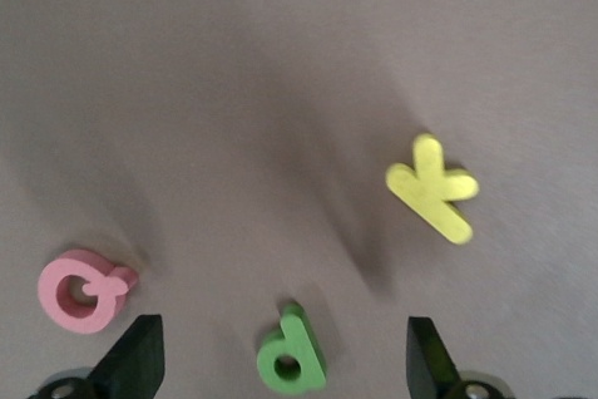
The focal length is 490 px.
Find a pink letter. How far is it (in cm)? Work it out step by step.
Location: (84, 291)
Endpoints: (43, 271), (120, 310)
Size in pixels = sqrt((120 - 43)**2 + (310 - 271)**2) = 86 px
Actual size ~ 3.3 cm
Depth = focal length * actual size / size in pixels = 490 * 3.3 / 86 = 18.8 cm
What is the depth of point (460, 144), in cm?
15.9
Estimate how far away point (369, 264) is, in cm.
17.4
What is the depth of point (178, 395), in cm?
20.1
